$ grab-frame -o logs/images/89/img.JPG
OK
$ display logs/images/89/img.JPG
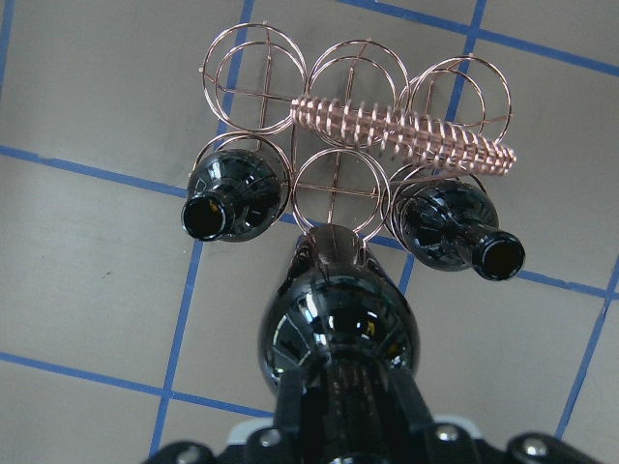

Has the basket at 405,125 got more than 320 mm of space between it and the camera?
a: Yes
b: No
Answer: b
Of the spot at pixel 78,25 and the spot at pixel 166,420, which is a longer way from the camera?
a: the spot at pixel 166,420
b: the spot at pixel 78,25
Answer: a
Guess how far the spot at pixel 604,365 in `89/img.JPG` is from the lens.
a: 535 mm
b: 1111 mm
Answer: a
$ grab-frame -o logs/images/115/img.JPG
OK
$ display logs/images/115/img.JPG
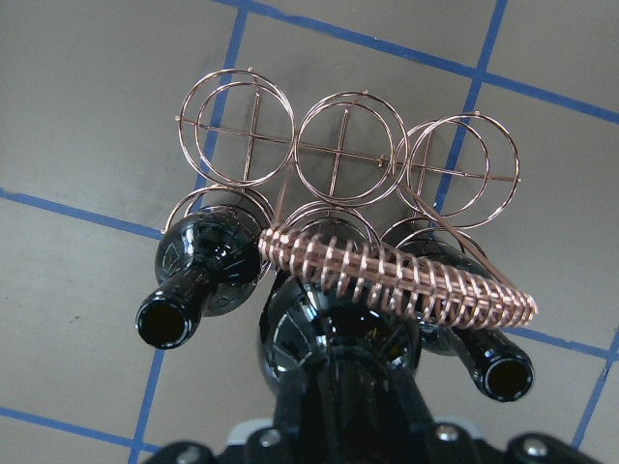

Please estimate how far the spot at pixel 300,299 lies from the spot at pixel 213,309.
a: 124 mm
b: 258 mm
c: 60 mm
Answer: a
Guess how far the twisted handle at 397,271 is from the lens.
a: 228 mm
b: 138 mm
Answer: b
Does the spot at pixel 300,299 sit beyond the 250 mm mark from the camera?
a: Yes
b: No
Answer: b
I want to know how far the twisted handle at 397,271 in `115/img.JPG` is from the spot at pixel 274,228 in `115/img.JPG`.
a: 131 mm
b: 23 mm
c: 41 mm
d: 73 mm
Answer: c
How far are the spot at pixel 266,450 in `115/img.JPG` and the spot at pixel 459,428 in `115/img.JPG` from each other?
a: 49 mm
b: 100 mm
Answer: a
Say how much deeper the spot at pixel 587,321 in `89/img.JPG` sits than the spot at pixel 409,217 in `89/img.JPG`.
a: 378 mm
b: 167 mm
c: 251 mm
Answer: b
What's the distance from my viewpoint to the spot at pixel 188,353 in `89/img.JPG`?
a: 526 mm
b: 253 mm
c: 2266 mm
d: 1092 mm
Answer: a
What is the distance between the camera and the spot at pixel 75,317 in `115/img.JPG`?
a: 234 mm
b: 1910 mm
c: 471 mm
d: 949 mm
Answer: c
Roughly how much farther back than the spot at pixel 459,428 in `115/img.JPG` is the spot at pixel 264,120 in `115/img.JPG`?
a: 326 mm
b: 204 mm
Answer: a
